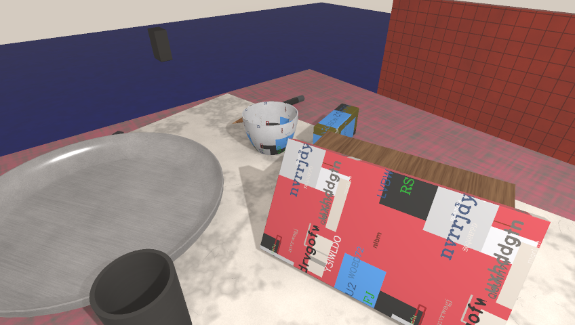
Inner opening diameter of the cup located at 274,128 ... 6.4 centimetres
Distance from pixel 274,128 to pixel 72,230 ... 21.3 centimetres
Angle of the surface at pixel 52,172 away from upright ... 63°
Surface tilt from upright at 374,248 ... 28°
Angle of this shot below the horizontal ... 35°
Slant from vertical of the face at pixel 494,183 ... 90°
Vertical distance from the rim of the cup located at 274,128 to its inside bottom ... 4.3 centimetres
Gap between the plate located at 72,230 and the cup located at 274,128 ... 5.1 centimetres
